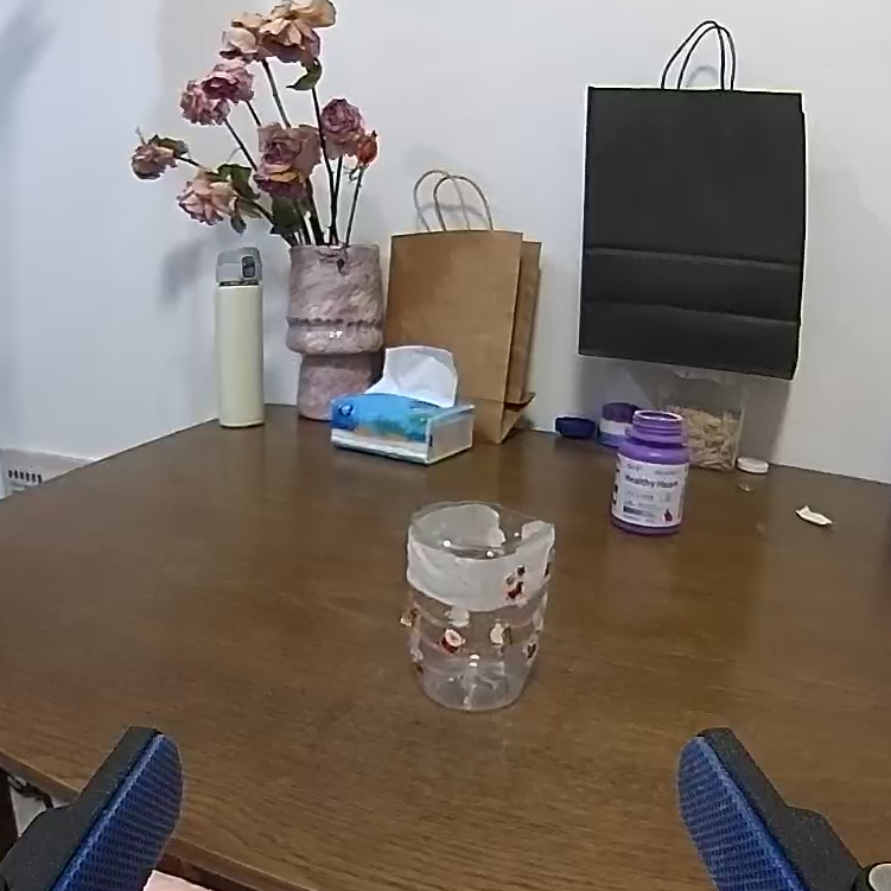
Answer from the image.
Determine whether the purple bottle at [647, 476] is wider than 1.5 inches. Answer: yes
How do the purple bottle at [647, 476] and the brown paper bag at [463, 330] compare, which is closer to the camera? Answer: Going with the purple bottle.
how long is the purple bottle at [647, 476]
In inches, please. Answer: Probably 4.1 inches.
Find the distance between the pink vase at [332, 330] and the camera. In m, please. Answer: I'd say 0.907 meters.
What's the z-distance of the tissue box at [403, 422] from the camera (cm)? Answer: Maybe 76.4 centimeters.
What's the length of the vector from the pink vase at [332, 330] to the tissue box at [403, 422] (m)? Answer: Just about 0.226 meters.
